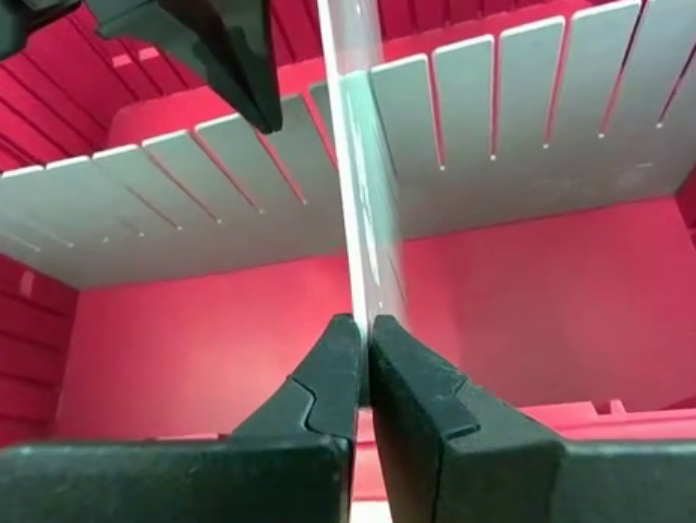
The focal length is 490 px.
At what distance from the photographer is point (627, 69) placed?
254 mm

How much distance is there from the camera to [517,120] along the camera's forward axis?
0.917ft

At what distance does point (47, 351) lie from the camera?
40.4 cm

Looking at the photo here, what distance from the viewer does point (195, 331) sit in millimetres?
415

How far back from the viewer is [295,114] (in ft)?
0.821

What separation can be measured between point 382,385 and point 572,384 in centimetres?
29.9

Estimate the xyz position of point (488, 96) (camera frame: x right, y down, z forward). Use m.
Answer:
(0.073, -0.086, 0.258)

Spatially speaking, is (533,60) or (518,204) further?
(518,204)

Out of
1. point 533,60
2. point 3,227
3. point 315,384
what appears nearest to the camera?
point 315,384

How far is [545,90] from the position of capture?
10.26 inches

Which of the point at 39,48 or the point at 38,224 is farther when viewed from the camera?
the point at 39,48

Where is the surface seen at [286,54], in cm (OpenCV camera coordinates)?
(-6.4, -21.4, 49.8)

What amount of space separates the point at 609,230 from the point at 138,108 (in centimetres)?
48.6

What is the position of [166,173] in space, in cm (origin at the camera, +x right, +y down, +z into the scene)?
(-10.7, -5.2, 28.2)

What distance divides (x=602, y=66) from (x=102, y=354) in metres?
0.428

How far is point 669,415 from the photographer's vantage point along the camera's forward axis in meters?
0.147

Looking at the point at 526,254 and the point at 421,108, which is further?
the point at 526,254

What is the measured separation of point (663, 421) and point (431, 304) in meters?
0.240

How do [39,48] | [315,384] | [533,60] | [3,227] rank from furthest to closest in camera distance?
[39,48] → [3,227] → [533,60] → [315,384]

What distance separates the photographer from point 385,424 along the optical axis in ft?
0.284

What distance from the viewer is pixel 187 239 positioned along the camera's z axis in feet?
1.192

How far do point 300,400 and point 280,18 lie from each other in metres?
0.473

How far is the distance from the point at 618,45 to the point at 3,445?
18.66 inches
